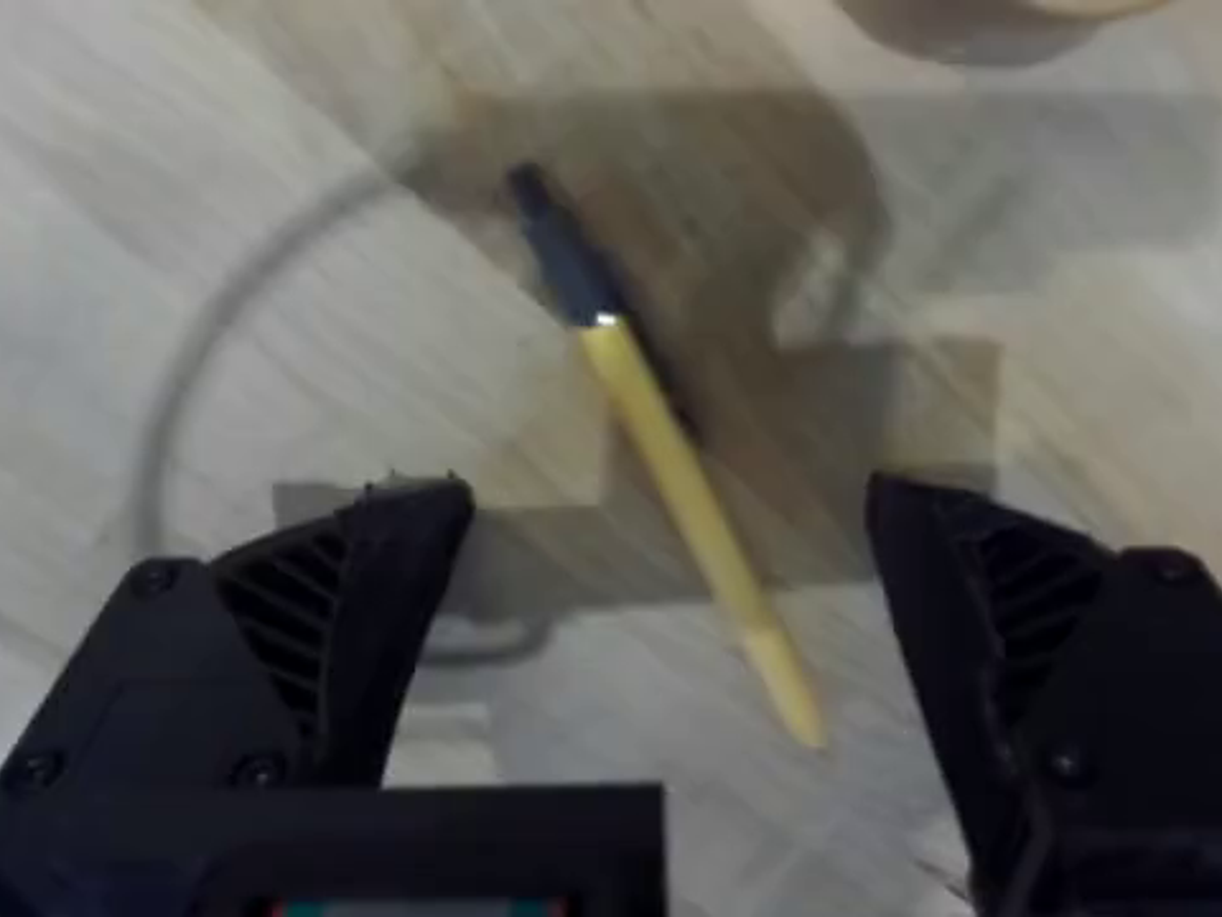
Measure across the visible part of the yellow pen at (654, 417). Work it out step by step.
True span ≈ 13.9 cm
Edges: (520, 170), (824, 729)
Span in pixels = √((824 − 520)² + (729 − 170)²) = 636 px
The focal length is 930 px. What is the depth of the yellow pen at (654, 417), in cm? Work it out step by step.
Distance from the camera = focal length × true span ÷ span in pixels = 930 × 13.9 ÷ 636 = 20.3 cm
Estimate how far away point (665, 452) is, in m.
0.185
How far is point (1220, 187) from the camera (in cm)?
18.5
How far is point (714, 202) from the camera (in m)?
0.180
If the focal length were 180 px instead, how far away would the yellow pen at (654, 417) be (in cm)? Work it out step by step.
Distance from the camera = focal length × true span ÷ span in pixels = 180 × 13.9 ÷ 636 = 3.9 cm
